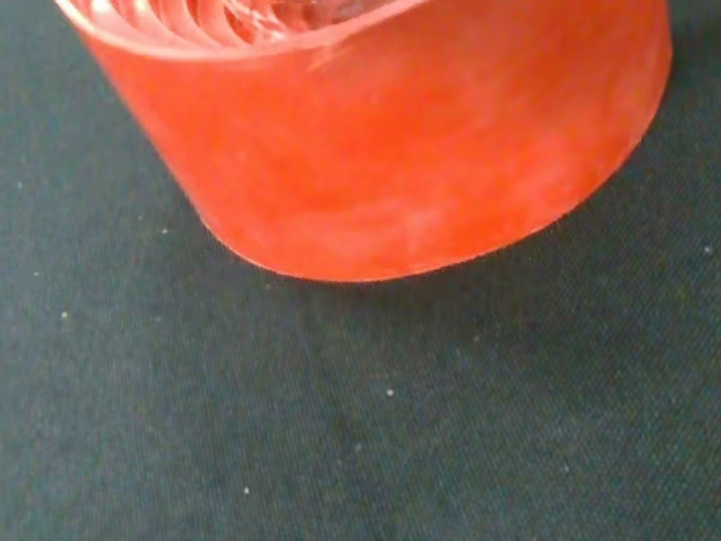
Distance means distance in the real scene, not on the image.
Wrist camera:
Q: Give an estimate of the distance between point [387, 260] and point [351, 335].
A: about 14 millimeters
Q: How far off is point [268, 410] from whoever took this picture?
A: about 158 millimeters
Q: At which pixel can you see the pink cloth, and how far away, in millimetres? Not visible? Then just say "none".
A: none
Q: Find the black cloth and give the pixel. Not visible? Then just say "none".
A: [297, 517]
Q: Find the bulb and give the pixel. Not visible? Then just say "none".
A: none
